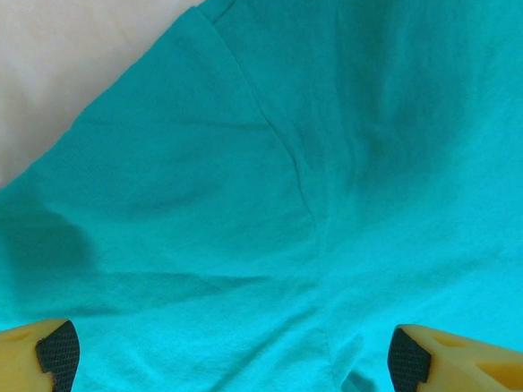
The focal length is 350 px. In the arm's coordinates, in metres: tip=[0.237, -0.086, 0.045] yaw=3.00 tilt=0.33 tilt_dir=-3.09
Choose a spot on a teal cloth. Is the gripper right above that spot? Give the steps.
Teal cloth: pixel (291, 187)
Going straight down, the gripper lands at: (203, 276)
Offset right in the picture ≈ 0.031 m
Offset up in the picture ≈ 0.030 m
Picture right, in the arm's axes = (cos(yaw), sin(yaw)) = (cos(3.00), sin(3.00)) = (-0.990, 0.141)
Picture up, in the arm's axes = (-sin(yaw), cos(yaw)) = (-0.141, -0.990)
Move = offset right × picture right + offset up × picture up = 0.031 × (-0.990, 0.141) + 0.030 × (-0.141, -0.990) = (-0.035, -0.025) m
New position = tip + move = (0.237, -0.086) + (-0.035, -0.025) = (0.202, -0.111) m
Length of the move = √((-0.035)² + (-0.025)²) = 0.043 m
Lined up (within 0.02 m)? 0.043 ≥ 0.02, so no
